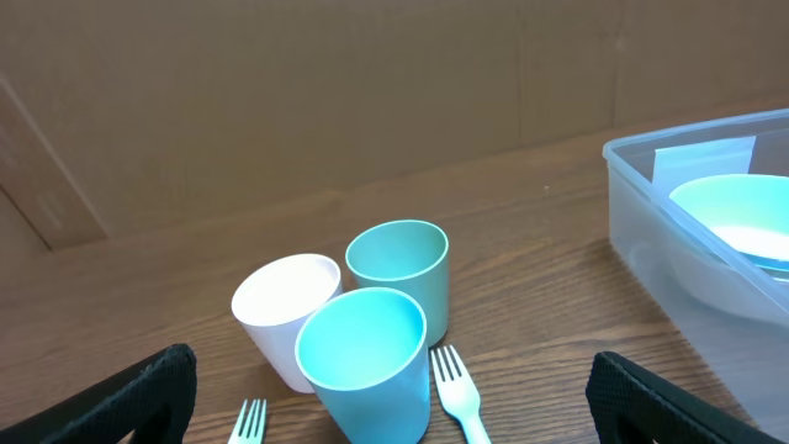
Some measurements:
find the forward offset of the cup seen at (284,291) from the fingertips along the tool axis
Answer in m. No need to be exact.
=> Roughly 0.18m.
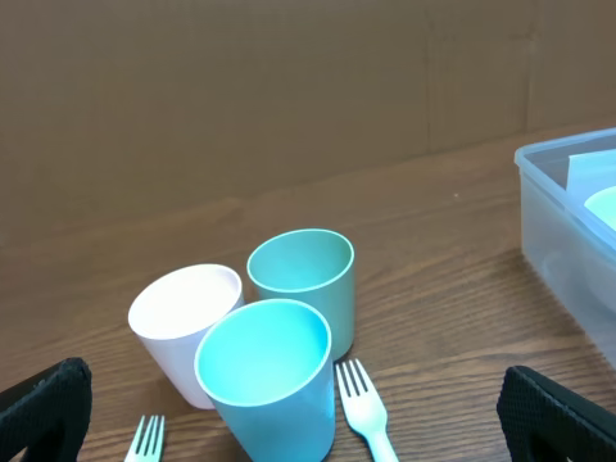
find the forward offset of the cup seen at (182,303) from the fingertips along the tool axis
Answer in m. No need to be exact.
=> Roughly 0.18m.
